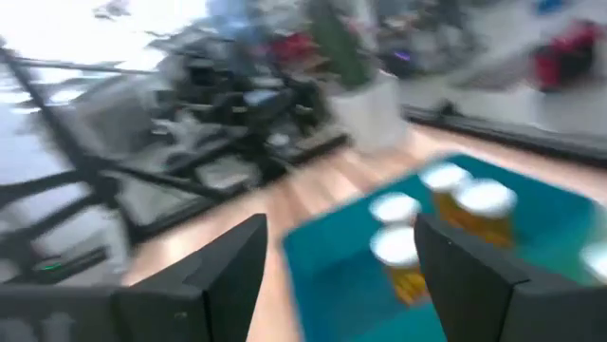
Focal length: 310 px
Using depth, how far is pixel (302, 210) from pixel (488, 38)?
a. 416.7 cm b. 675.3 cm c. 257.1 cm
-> a
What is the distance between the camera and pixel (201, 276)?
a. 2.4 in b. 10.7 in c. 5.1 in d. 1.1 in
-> a
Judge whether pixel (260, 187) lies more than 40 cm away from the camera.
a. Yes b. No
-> a
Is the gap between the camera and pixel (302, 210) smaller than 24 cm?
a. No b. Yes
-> a
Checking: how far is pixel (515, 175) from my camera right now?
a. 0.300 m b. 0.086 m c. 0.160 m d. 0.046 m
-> a
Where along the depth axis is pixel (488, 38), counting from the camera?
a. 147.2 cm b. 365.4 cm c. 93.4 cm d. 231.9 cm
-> b
